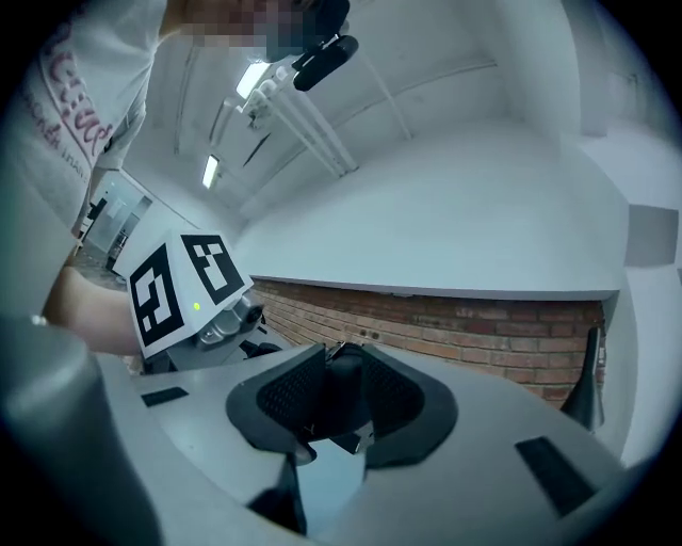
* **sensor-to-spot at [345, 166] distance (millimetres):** 1466
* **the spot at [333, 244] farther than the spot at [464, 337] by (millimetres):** 650
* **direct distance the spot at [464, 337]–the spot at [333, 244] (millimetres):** 984
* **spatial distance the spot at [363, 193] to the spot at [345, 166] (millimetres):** 480
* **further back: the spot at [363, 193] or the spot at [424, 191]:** spot at [363, 193]
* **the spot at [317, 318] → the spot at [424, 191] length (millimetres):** 1110
